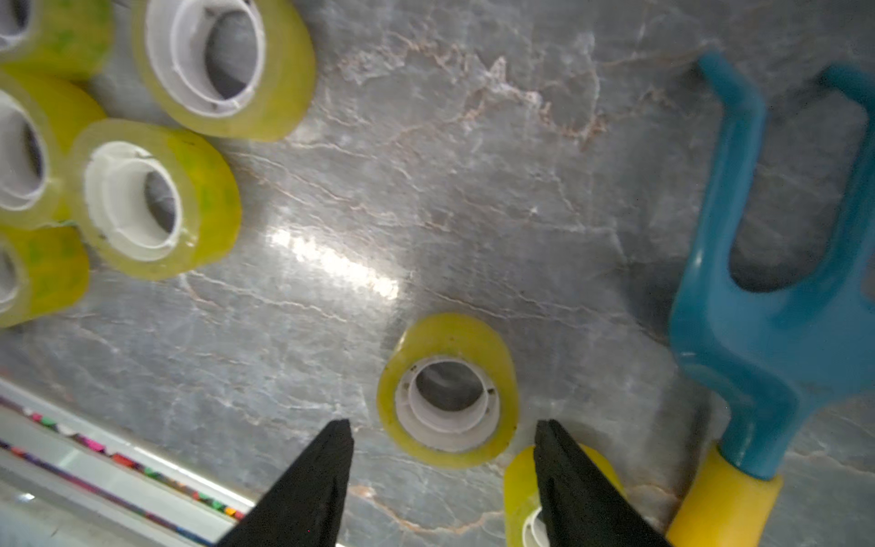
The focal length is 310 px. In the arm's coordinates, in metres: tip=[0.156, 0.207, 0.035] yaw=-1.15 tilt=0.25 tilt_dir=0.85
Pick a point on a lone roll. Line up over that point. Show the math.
Lone roll: pixel (447, 389)
Spot straight below the gripper: (447, 387)
Offset right in the image ≈ 0.000 m
Offset up in the image ≈ -0.001 m
Image right, in the arm's axes = (cos(yaw), sin(yaw)) = (cos(-1.15), sin(-1.15)) = (0.408, -0.913)
Image up, in the arm's axes = (-sin(yaw), cos(yaw)) = (0.913, 0.408)
Move = offset right × image right + offset up × image up = 0.000 × (0.408, -0.913) + (-0.001) × (0.913, 0.408) = (-0.001, 0.000) m
Goal = tip + move = (0.156, 0.207) + (-0.001, 0.000) = (0.155, 0.207) m
Length of the move = √((-0.001)² + 0.000²) = 0.001 m
Already lined up (within 0.02 m)? 0.001 < 0.02, so yes
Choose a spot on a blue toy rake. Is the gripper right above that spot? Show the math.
Blue toy rake: pixel (757, 331)
Spot straight below the gripper: (447, 387)
Offset right in the image ≈ 0.084 m
Offset up in the image ≈ 0.037 m
Image right, in the arm's axes = (cos(yaw), sin(yaw)) = (cos(-1.15), sin(-1.15)) = (0.408, -0.913)
Image up, in the arm's axes = (-sin(yaw), cos(yaw)) = (0.913, 0.408)
Move = offset right × image right + offset up × image up = 0.084 × (0.408, -0.913) + 0.037 × (0.913, 0.408) = (0.068, -0.062) m
Goal = tip + move = (0.156, 0.207) + (0.068, -0.062) = (0.224, 0.145) m
Length of the move = √(0.068² + (-0.062)²) = 0.092 m
Lined up (within 0.02 m)? 0.092 ≥ 0.02, so no
